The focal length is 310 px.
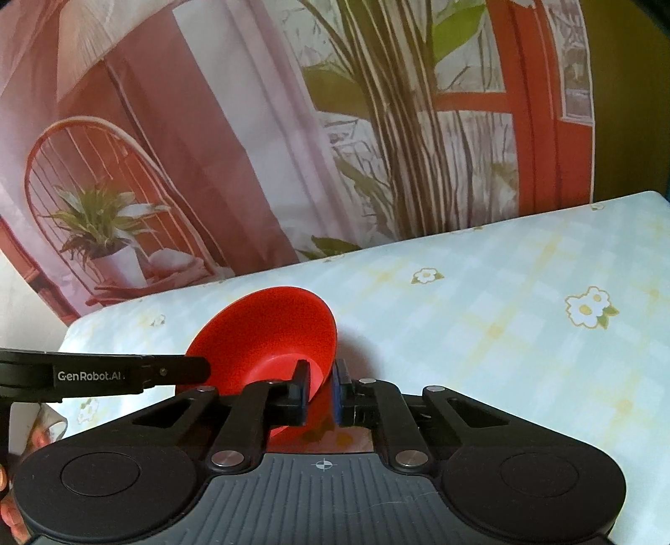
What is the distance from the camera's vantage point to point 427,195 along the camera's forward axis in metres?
0.318

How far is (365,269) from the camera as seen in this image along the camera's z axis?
11.40 inches

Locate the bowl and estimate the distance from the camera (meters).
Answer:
[268,331], 0.208 meters

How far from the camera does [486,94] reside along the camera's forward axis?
0.218m

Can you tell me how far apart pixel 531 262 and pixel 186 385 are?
0.913ft

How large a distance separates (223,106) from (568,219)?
371 millimetres

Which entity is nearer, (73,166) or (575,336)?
(575,336)

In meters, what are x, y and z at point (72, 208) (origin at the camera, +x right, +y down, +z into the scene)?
(-0.431, -0.145, 0.395)

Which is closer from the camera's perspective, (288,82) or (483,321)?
(483,321)

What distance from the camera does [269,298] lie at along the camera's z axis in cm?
19.9

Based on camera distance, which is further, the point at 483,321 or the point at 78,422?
the point at 78,422

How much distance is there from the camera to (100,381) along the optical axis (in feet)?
0.542

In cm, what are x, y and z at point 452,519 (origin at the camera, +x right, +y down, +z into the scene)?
(2.2, 3.8, 3.9)

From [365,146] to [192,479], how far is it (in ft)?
1.018

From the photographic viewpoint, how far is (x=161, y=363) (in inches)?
7.50

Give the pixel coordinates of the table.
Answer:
[503, 336]

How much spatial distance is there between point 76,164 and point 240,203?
28.2 centimetres

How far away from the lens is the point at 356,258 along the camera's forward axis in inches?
12.25

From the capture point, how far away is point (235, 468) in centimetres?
5.3
